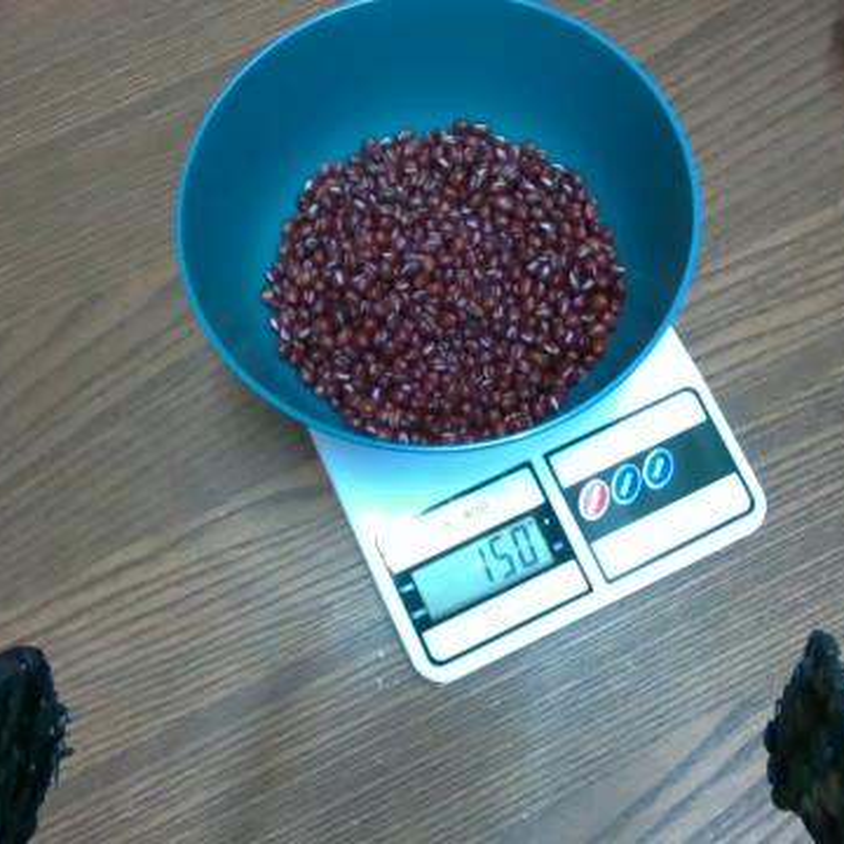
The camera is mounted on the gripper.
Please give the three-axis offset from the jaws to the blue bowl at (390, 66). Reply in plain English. 1.6 cm left, 6.7 cm up and 24.7 cm forward in the hand's frame.
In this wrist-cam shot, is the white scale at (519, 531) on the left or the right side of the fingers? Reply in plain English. Right, judging by the image.
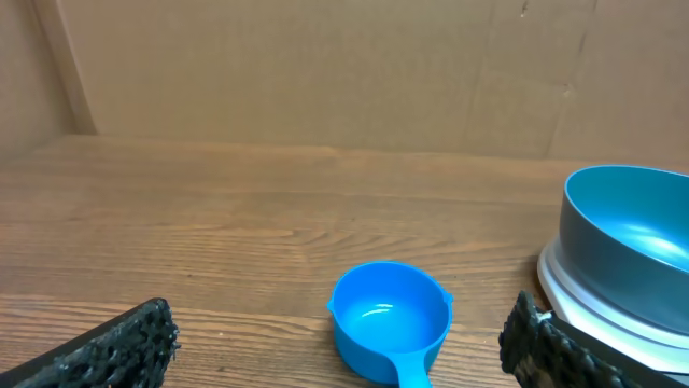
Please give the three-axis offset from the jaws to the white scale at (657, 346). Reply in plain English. 22.8 cm right, 13.8 cm down and 10.8 cm forward in the hand's frame.
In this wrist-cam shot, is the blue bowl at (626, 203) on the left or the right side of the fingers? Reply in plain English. Right, judging by the image.
